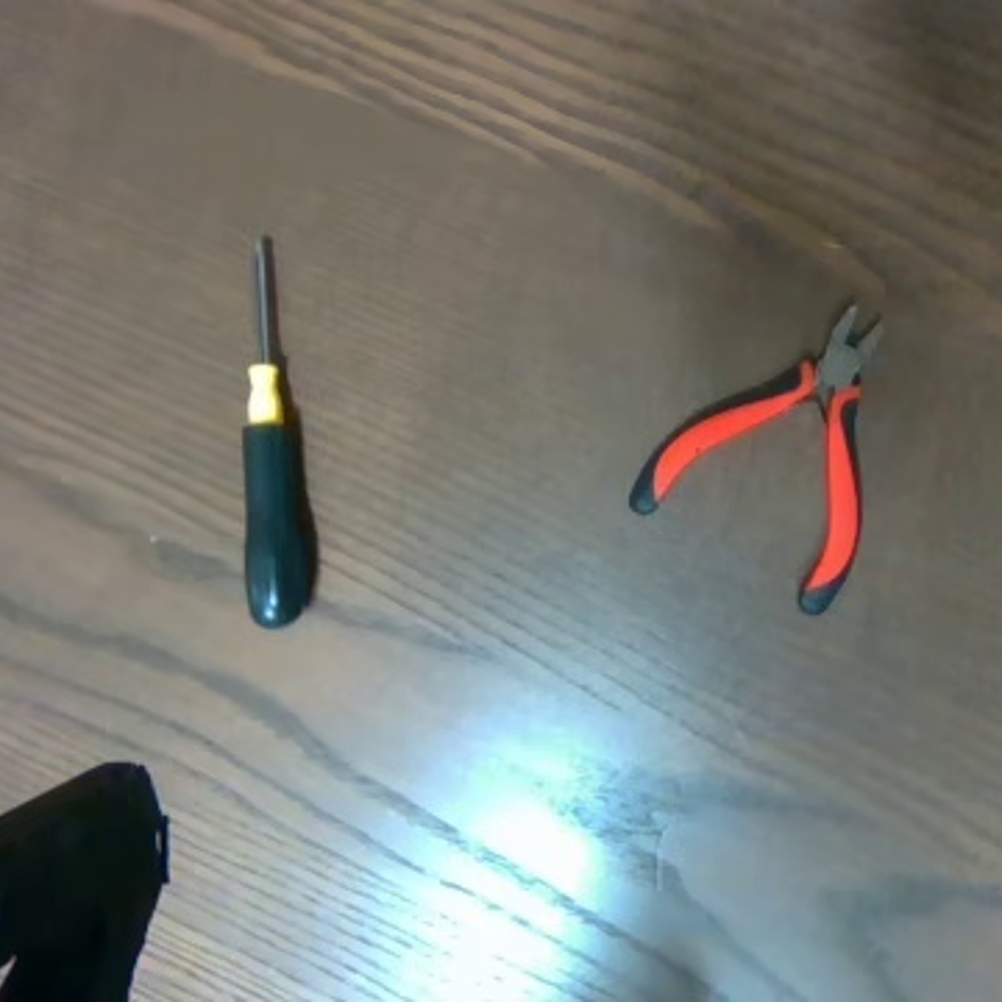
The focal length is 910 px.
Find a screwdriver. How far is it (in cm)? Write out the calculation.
Position in the image: (276, 544)
Opposite edges: (271, 240), (279, 624)
Apparent size = √((279 - 271)² + (624 - 240)²) = 384 px
Physical size ≈ 15.2 cm
Distance = focal length · physical size / apparent size = 910 · 15.2 / 384 = 36.0 cm
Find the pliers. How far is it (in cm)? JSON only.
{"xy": [822, 379], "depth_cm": 32.7}
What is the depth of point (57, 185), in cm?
36.9
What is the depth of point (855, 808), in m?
0.328
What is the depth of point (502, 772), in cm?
34.2
